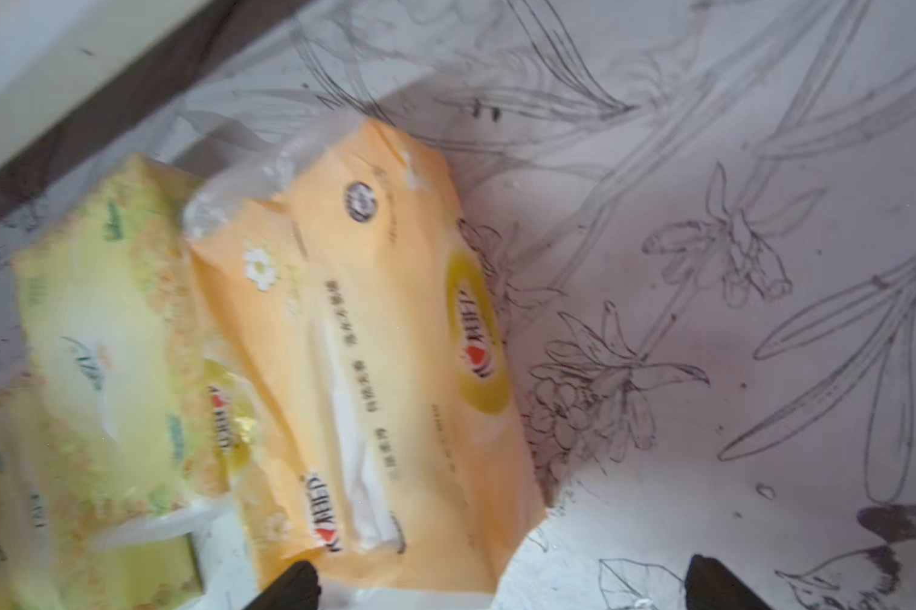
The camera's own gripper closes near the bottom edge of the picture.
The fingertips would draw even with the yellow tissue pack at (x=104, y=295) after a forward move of 0.09m.
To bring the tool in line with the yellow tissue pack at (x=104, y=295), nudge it left.
